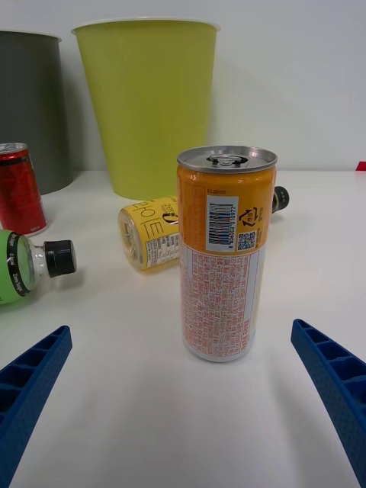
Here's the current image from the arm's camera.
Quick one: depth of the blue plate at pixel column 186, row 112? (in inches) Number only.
Not in the image.
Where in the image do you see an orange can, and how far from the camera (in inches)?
column 223, row 252, 6.1 inches
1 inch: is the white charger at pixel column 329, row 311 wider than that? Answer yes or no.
Can't see any white charger.
